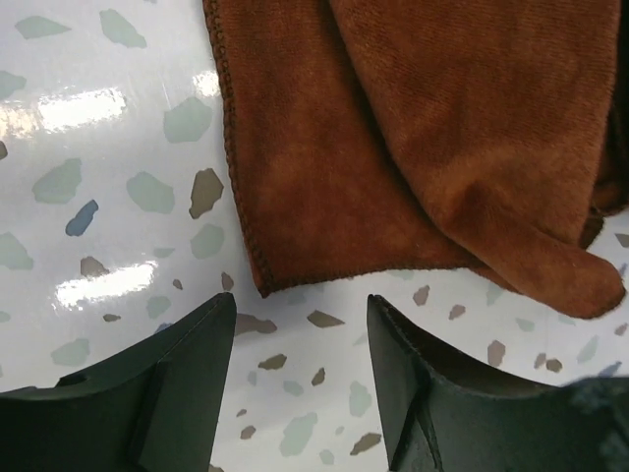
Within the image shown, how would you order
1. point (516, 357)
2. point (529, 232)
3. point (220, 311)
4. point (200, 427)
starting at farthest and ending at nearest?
point (516, 357), point (529, 232), point (220, 311), point (200, 427)

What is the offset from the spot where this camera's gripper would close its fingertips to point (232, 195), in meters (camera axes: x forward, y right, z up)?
(0.007, -0.028, 0.042)

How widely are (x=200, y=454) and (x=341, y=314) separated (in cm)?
9.2

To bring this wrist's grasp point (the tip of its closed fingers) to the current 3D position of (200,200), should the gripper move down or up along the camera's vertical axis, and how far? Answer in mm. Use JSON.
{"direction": "up", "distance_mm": 40}

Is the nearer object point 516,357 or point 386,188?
point 386,188

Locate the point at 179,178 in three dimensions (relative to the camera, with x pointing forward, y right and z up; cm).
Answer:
(14.8, -5.5, 2.4)

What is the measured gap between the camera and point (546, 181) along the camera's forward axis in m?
0.14

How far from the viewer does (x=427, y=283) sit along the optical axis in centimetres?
19.1

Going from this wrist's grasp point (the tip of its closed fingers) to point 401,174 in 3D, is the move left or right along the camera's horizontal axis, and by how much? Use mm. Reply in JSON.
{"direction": "right", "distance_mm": 43}

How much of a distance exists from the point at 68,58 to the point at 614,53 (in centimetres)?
17.7

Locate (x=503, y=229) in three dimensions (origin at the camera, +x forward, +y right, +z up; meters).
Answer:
(0.152, 0.073, 0.004)

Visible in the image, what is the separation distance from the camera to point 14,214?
0.14 meters

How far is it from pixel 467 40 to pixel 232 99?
0.09 meters

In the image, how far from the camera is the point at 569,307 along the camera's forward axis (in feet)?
0.51

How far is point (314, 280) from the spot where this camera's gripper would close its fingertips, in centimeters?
2.5

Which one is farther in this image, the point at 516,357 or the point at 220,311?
the point at 516,357

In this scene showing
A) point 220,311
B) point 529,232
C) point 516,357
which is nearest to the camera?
point 220,311

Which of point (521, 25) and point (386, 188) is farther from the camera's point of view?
point (386, 188)

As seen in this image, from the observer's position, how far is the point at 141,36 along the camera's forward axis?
0.13 meters

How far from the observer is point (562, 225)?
0.499 feet

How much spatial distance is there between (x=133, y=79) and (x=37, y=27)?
0.03 meters

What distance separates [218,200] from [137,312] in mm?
58

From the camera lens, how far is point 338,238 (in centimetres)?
16.9

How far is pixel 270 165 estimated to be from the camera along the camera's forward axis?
152 millimetres

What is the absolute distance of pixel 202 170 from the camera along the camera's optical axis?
5.91 inches

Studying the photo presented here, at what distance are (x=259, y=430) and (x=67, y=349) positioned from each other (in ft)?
0.31

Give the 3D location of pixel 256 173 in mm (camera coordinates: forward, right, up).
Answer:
(152, -26, 26)
